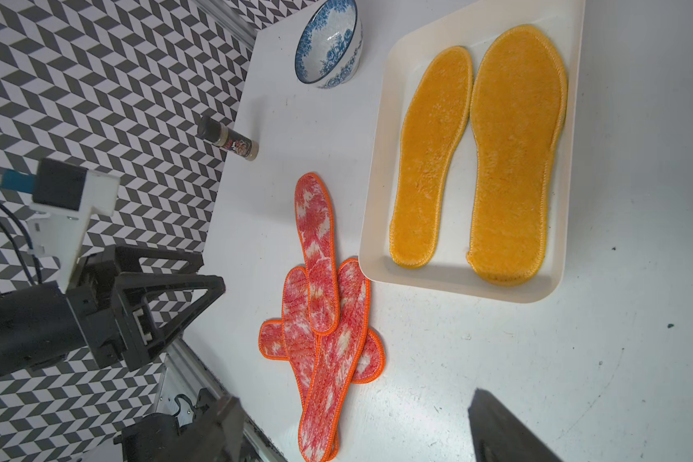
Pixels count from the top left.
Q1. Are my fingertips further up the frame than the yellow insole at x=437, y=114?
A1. no

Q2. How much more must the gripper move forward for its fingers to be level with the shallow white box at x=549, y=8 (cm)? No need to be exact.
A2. roughly 26 centimeters

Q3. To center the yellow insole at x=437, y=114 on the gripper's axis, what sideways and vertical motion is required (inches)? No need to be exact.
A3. 4 inches to the right, then 3 inches up

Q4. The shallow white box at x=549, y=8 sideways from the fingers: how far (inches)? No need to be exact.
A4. 8 inches to the right

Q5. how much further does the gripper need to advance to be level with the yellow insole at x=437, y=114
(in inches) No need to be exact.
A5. roughly 11 inches

